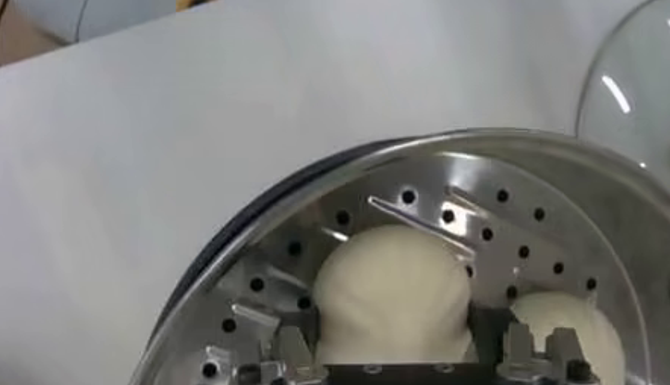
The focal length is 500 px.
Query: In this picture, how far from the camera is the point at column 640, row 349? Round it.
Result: 27 cm
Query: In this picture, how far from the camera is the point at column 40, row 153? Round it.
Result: 37 cm
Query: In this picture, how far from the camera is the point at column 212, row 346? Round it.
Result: 24 cm
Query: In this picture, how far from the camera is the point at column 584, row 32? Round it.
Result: 44 cm
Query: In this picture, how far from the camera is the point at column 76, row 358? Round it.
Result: 38 cm
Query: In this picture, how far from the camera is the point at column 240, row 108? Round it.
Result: 39 cm
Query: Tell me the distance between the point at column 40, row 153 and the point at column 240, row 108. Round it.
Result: 14 cm
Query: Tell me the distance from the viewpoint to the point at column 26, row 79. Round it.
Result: 36 cm
